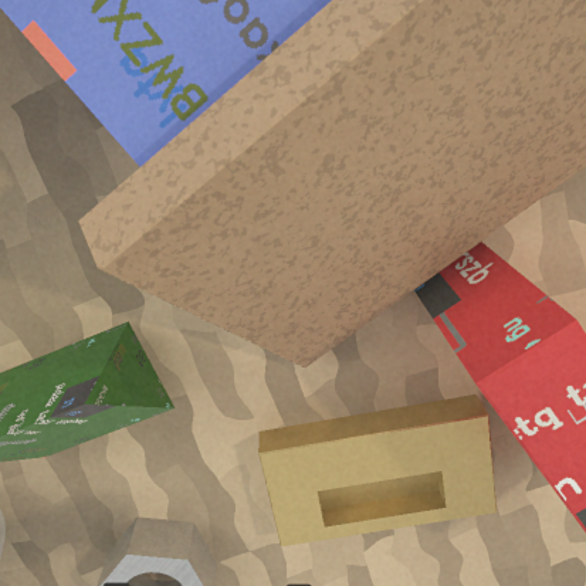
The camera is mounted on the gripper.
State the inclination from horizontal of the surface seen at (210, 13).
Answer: approximately 0°
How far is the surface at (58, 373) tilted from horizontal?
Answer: approximately 90°
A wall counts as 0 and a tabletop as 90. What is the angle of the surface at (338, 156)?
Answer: approximately 47°
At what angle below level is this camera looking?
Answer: approximately 70°
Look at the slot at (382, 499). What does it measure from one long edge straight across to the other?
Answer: approximately 0.6 inches
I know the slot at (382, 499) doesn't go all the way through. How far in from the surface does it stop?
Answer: approximately 0.4 inches
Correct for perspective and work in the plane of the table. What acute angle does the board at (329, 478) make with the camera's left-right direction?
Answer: approximately 10°
